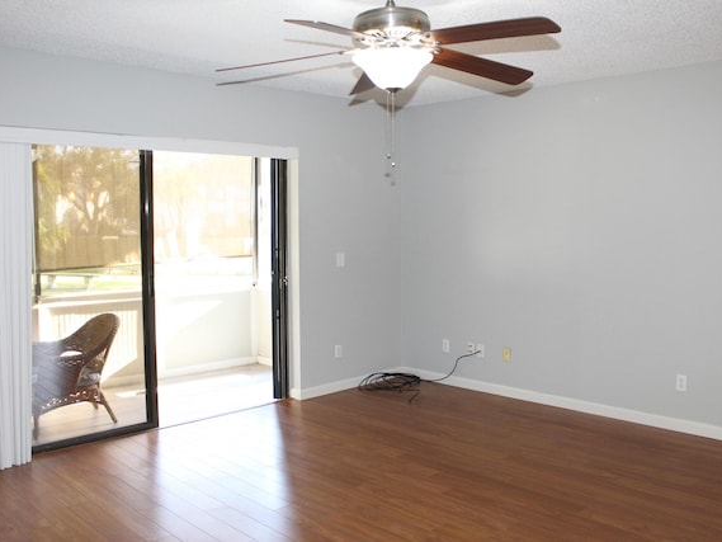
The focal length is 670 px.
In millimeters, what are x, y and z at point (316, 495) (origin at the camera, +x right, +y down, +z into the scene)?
(-237, 1197, 3554)

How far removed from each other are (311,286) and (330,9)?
2710mm

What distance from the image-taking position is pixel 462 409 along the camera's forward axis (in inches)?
202

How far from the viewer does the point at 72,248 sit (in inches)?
170

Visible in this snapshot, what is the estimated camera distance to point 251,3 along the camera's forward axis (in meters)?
3.08

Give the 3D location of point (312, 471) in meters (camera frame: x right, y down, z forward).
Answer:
(-0.28, 1.17, 3.90)

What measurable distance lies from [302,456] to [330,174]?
2426 mm

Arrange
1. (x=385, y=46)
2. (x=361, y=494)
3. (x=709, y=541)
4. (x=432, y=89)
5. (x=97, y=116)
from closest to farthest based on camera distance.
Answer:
(x=385, y=46) < (x=709, y=541) < (x=361, y=494) < (x=97, y=116) < (x=432, y=89)

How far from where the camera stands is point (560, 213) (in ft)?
16.6

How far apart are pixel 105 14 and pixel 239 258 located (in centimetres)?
366

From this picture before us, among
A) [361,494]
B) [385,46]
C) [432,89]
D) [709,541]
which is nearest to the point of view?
[385,46]

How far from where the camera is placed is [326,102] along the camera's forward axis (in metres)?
5.52

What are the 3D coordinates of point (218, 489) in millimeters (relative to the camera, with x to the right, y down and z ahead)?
(-779, 1196, 3656)

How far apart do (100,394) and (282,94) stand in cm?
259

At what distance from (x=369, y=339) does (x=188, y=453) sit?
218 cm

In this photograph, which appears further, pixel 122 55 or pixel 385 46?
pixel 122 55

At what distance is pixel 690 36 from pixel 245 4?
7.89 ft

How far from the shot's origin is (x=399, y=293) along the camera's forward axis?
6.20 metres

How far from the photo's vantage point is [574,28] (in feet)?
11.4

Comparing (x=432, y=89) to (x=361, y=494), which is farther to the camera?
(x=432, y=89)

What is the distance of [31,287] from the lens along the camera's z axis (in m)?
4.06

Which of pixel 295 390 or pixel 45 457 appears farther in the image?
pixel 295 390

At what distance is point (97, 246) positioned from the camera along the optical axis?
4.42 m
